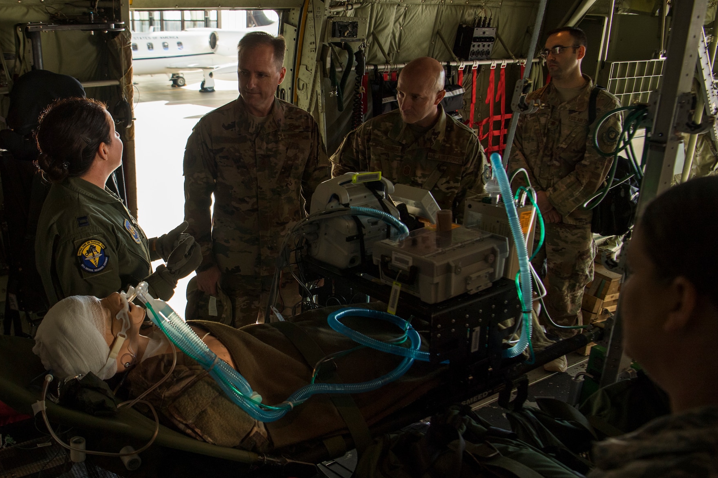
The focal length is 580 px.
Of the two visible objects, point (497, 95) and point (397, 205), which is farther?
point (497, 95)

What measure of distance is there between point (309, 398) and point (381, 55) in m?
3.86

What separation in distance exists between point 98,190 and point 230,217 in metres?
1.01

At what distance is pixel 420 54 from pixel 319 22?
1307 millimetres

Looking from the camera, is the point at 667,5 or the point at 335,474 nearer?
the point at 335,474

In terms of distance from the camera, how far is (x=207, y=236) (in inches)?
124

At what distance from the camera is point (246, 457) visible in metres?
1.76

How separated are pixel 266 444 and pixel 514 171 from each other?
3.06m

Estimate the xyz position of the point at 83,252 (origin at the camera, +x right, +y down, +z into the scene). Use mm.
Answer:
(-1032, 50, 2146)

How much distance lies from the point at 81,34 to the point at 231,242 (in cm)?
175

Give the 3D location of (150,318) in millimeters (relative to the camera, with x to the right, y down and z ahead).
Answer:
(-684, 261, 1892)

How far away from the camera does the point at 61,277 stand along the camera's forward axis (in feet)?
7.11

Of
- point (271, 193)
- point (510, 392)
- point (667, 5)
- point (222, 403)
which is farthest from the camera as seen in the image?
point (667, 5)

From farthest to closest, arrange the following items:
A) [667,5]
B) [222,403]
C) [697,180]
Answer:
[667,5], [222,403], [697,180]

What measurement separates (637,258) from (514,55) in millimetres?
5582

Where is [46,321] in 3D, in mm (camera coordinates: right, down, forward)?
(-974, 259, 1789)

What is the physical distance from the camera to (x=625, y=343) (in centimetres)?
107

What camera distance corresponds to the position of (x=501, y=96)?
20.2 feet

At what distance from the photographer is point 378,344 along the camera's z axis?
2013mm

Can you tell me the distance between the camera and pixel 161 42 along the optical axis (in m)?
11.7

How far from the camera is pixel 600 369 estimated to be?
264 centimetres

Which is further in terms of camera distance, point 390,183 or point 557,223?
point 557,223

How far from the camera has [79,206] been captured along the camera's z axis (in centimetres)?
219
